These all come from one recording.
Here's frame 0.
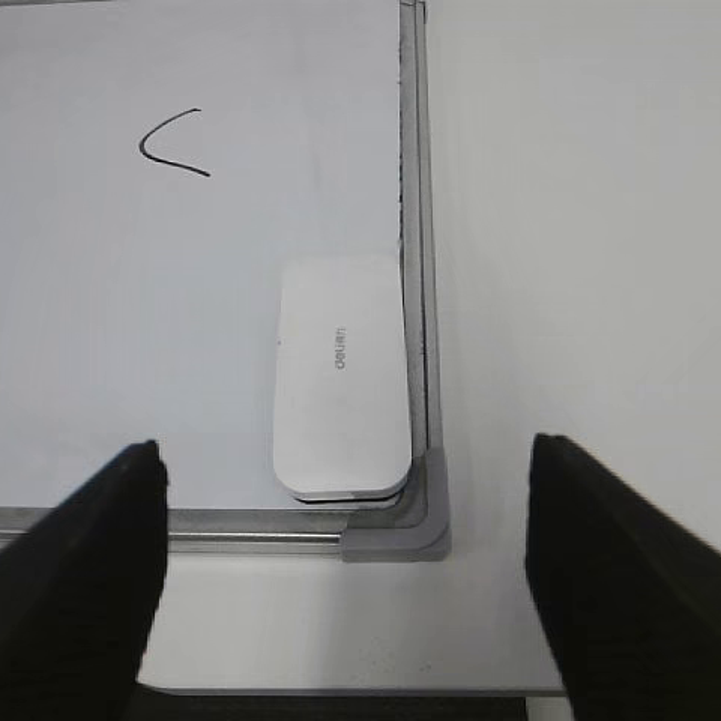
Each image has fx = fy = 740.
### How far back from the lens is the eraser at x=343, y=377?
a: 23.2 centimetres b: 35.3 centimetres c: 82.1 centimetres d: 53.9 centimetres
b

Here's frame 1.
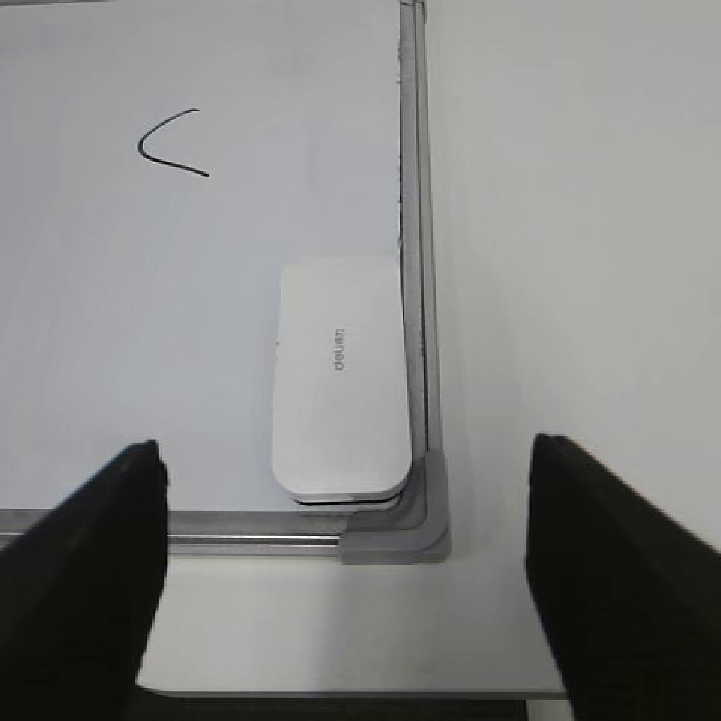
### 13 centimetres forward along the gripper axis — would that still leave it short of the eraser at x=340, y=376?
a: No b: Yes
b

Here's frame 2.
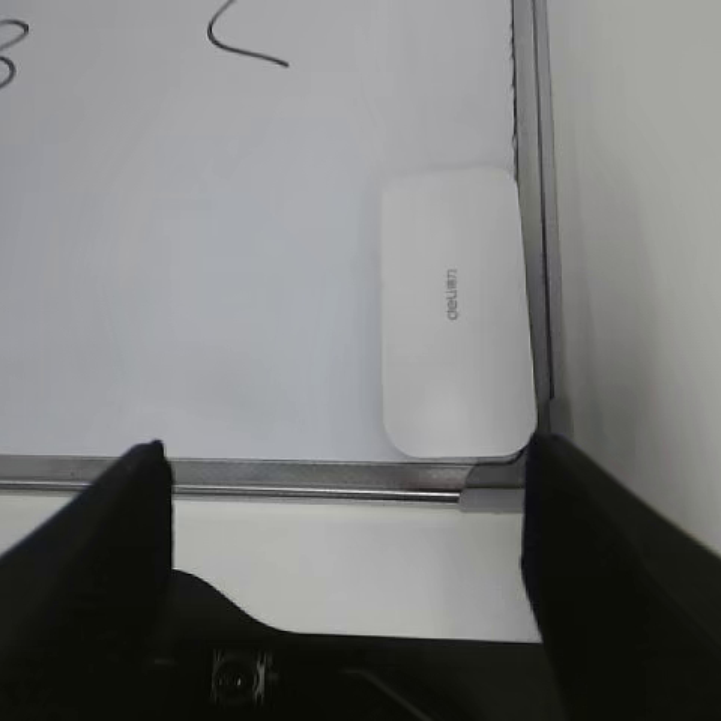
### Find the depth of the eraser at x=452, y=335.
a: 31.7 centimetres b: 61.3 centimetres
a

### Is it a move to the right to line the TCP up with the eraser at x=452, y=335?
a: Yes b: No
a

